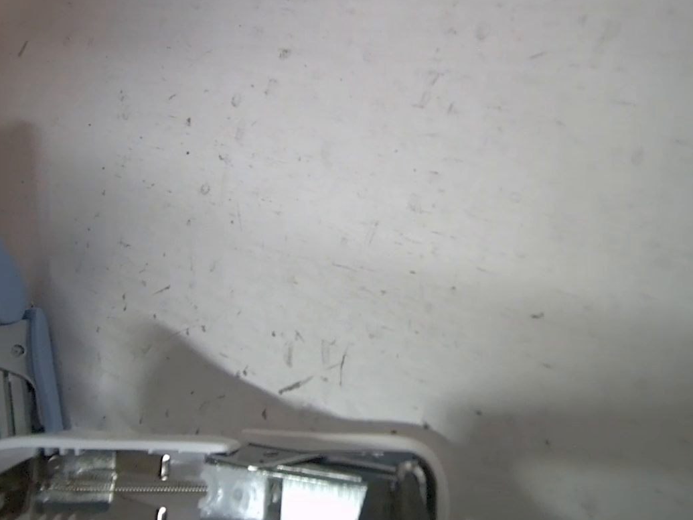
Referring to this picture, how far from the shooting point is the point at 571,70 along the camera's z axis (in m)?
0.103

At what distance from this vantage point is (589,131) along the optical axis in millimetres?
100

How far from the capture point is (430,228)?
0.115m

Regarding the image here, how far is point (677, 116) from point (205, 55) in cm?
14.1

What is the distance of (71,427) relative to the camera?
167 millimetres

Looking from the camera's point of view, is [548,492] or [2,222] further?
[2,222]

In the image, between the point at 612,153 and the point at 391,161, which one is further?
the point at 391,161

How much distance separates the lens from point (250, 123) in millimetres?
145

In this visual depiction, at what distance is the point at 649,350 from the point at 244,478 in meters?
0.100

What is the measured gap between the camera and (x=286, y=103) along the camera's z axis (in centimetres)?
13.9

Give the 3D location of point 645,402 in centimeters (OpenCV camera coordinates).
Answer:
(6.4, 2.9, 9.1)

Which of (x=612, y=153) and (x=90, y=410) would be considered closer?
(x=612, y=153)

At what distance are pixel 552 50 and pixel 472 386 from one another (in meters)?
0.080

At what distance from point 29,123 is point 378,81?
0.154 metres

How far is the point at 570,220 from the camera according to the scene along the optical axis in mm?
100

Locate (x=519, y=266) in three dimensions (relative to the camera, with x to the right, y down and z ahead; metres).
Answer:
(0.042, 0.001, 0.105)

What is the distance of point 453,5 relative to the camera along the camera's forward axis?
4.67 inches
